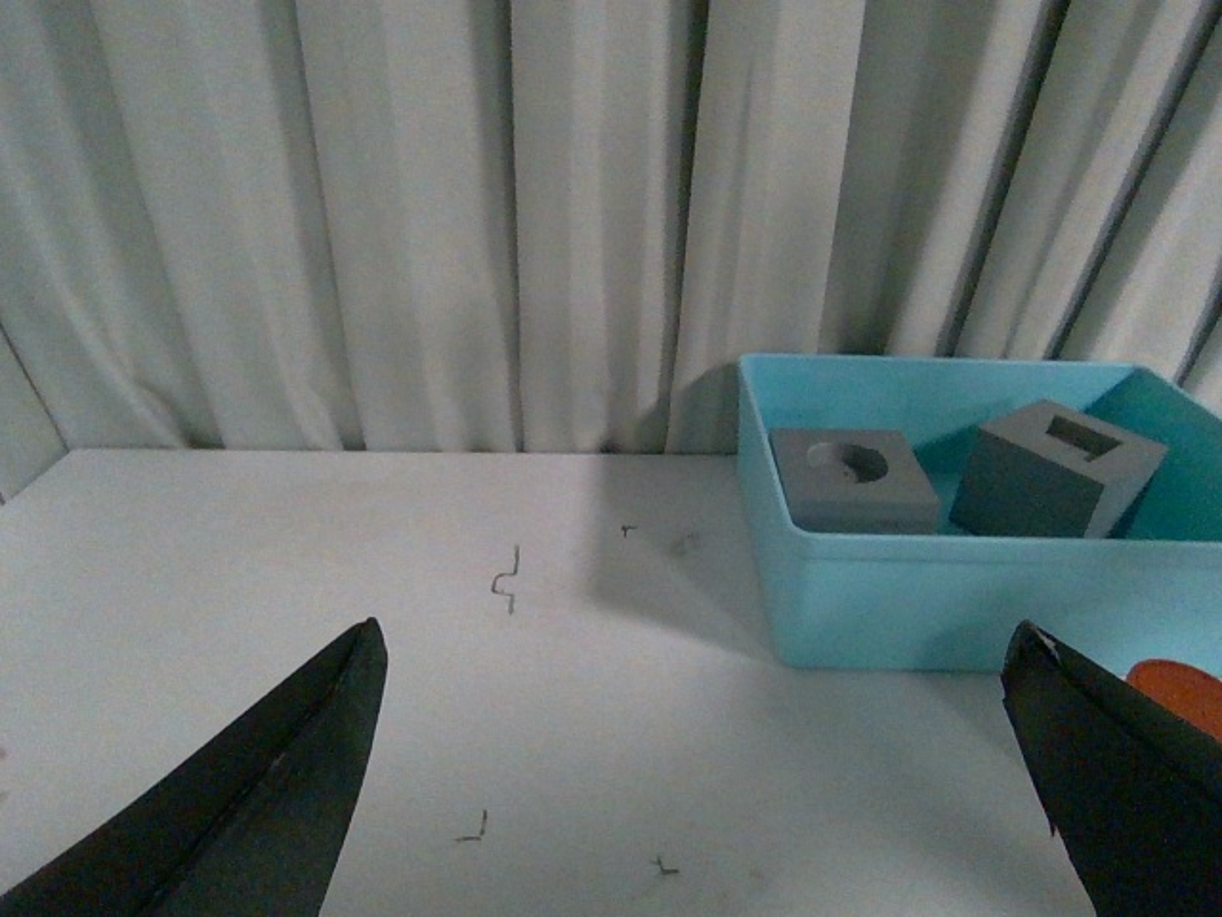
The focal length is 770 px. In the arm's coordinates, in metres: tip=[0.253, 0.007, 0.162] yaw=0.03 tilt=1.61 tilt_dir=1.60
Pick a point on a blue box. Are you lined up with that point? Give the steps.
Blue box: pixel (936, 602)
Spot straight below the gripper: below the image
Error right in the image ≈ 0.176 m
Error up in the image ≈ 0.249 m
Image right, in the arm's axes = (cos(yaw), sin(yaw)) = (cos(0.03), sin(0.03)) = (1.000, 0.030)
Image up, in the arm's axes = (-sin(yaw), cos(yaw)) = (-0.030, 1.000)
Move = error right × image right + error up × image up = 0.176 × (1.000, 0.030) + 0.249 × (-0.030, 1.000) = (0.169, 0.254) m
New position = tip + move = (0.253, 0.007) + (0.169, 0.254) = (0.422, 0.261) m
Length of the move = √(0.169² + 0.254²) = 0.305 m
Lined up (within 0.02 m)? 0.305 ≥ 0.02, so no
